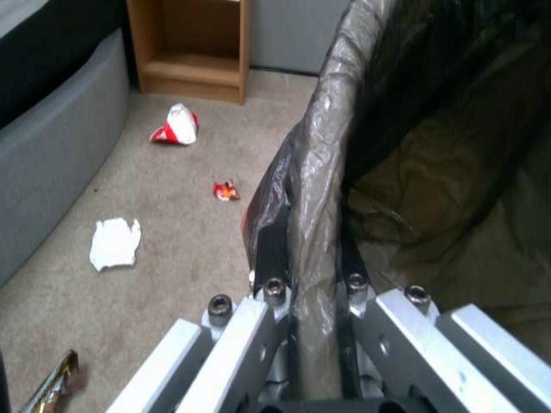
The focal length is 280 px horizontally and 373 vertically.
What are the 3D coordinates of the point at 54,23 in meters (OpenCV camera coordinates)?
(-0.470, -0.300, 0.596)

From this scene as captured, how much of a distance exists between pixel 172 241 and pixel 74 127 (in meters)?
0.29

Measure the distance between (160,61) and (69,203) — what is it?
2.028ft

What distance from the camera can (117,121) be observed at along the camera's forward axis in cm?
80.8

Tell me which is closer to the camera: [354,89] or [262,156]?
[354,89]

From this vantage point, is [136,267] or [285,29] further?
[285,29]

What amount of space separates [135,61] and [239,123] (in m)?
0.44

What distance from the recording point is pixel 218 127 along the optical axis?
0.95 meters

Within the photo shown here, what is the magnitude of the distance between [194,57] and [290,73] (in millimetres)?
422

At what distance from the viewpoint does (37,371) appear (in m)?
0.45

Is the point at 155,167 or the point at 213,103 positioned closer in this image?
the point at 155,167

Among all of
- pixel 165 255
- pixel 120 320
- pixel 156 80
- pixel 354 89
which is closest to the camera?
pixel 354 89

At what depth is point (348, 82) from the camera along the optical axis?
12.0 cm

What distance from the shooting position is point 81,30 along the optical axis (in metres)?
0.69

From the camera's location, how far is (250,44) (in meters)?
1.22

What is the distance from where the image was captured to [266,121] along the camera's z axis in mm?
1009

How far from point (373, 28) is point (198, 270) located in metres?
0.54

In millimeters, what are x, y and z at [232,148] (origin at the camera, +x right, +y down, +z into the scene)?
(-133, -146, 888)

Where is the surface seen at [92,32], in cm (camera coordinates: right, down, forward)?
(-48.0, -35.1, 73.2)

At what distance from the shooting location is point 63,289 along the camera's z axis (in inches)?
21.17

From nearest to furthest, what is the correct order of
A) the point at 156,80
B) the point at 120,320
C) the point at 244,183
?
the point at 120,320
the point at 244,183
the point at 156,80

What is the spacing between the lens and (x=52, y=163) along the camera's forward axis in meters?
0.57

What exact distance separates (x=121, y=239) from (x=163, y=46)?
0.81 metres
